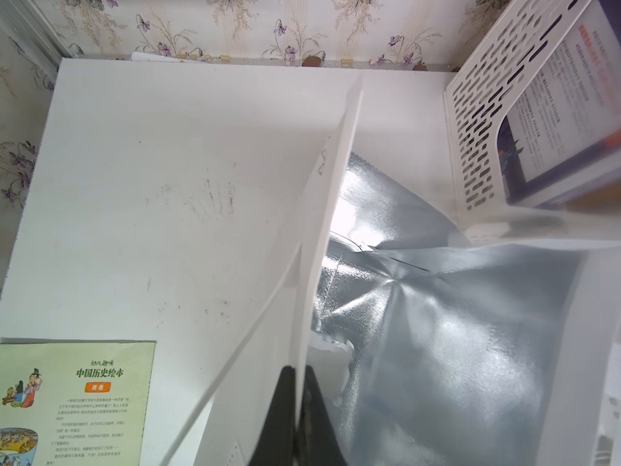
Depth estimate for the surface at [227, 49], please. -> 475 millimeters.
Now determine: the surface at [408, 112] or the surface at [244, 220], which is farther from the camera? -> The surface at [408, 112].
Estimate the camera's range to the surface at [121, 212]. -> 371 millimeters.
